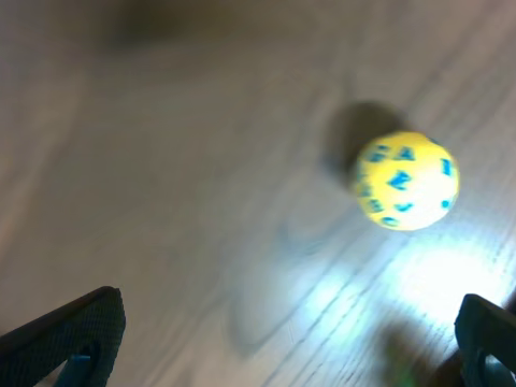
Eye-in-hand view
(1) Align with the toy: left or right?
Solution: right
(2) What distance is the toy from the camera at? Round it. Write numbers in words.
Solution: eight inches
